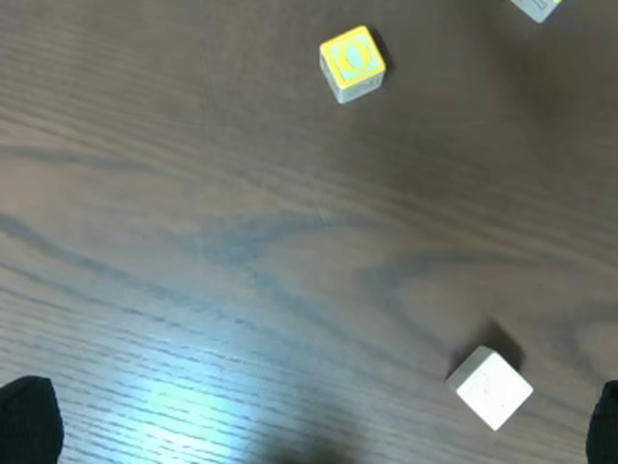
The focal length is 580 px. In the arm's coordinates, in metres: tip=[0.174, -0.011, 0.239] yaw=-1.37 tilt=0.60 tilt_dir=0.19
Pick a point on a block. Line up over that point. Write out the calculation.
Block: pixel (486, 382)
Where the gripper would land: (314, 325)
Gap right in the picture ~ 0.093 m
Gap up in the picture ~ -0.027 m
Picture right, in the arm's axes = (cos(yaw), sin(yaw)) = (cos(-1.37), sin(-1.37)) = (0.199, -0.980)
Picture up, in the arm's axes = (-sin(yaw), cos(yaw)) = (0.980, 0.199)
Move = gap right * picture right + gap up * picture up = 0.093 * (0.199, -0.980) + (-0.027) * (0.980, 0.199) = (-0.008, -0.097) m
New position = tip + move = (0.174, -0.011) + (-0.008, -0.097) = (0.166, -0.108) m
Distance to move = sqrt((-0.008)**2 + (-0.097)**2) = 0.097 m
Lined up before moving (within 0.02 m)? 0.097 >= 0.02, so no
